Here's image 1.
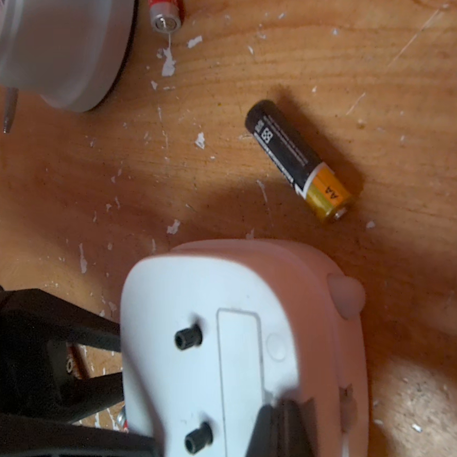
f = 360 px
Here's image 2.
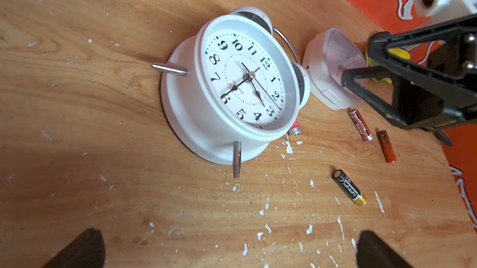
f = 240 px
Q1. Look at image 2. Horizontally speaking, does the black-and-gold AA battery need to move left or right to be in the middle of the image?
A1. left

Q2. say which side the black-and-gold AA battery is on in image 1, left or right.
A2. right

